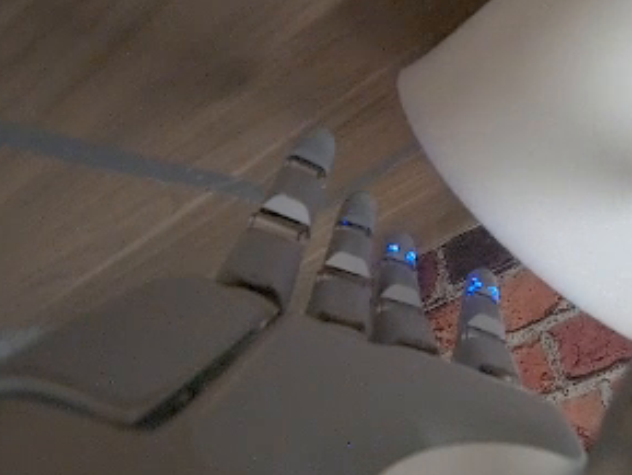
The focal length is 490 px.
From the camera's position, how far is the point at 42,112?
237 mm

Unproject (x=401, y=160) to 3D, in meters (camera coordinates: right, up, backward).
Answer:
(0.063, 0.052, -0.355)

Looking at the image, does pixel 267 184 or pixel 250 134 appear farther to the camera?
pixel 267 184

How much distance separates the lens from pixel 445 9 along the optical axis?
0.734 ft

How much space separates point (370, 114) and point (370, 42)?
5.9 cm

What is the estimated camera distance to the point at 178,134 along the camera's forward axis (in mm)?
269

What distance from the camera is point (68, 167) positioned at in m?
0.275

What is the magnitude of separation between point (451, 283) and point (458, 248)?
41 mm

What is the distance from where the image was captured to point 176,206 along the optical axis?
334 millimetres

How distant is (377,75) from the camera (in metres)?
0.258

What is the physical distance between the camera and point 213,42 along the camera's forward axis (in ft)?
0.714

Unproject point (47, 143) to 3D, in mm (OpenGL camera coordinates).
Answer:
(-109, 38, -255)

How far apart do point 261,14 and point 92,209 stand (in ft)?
0.512

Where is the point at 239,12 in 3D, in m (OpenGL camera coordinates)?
(-0.027, 0.081, -0.206)

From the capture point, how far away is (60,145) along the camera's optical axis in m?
0.258

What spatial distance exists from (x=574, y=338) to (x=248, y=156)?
386mm

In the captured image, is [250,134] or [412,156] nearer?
[250,134]

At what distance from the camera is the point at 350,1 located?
210 mm

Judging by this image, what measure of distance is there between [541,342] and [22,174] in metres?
0.458

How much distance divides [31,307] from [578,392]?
480 millimetres
